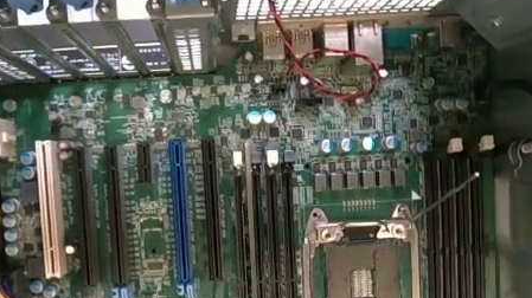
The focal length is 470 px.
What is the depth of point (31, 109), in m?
0.30
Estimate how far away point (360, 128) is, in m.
0.30
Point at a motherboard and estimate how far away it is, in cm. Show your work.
Position in the image: (173, 201)
Opposite edges: (3, 220), (490, 201)
Size in pixels = sqrt((490 - 3)^2 + (220 - 201)^2) = 487 px
Actual size ≈ 31.8 cm
Distance = focal length * actual size / size in pixels = 470 * 31.8 / 487 = 30.7 cm
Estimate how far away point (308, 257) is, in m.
0.31
